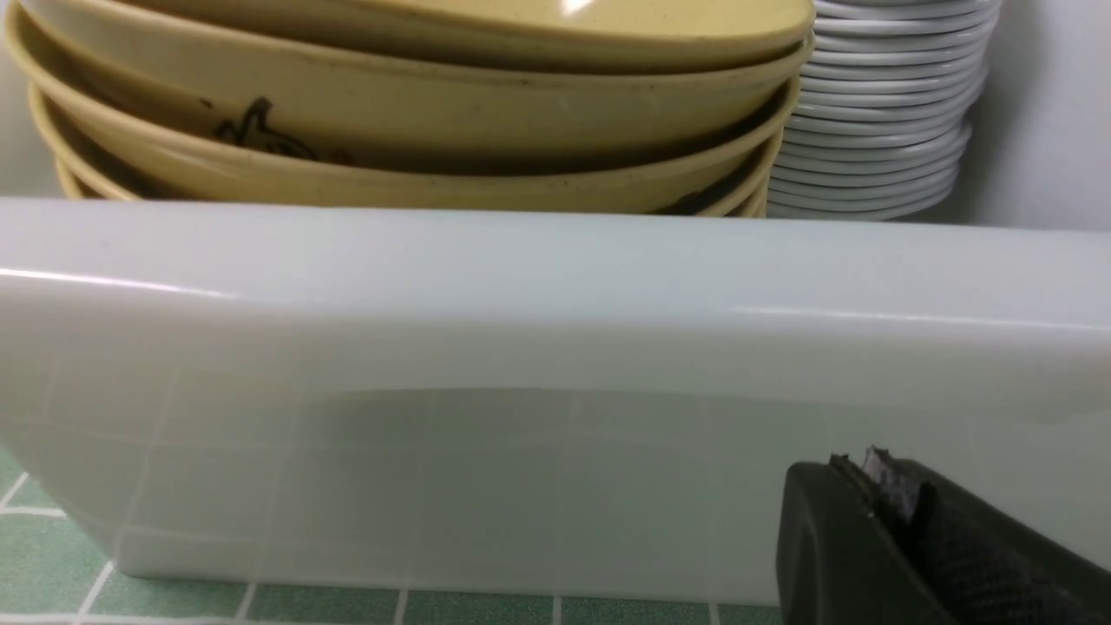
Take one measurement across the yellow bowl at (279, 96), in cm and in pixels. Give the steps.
Actual size ≈ 14.6 cm
Edges: (86, 75), (748, 115)
Apparent size = √((748 − 86)² + (115 − 75)²) = 663 px
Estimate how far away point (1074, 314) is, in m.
0.131
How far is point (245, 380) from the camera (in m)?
0.157
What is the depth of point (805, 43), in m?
0.200
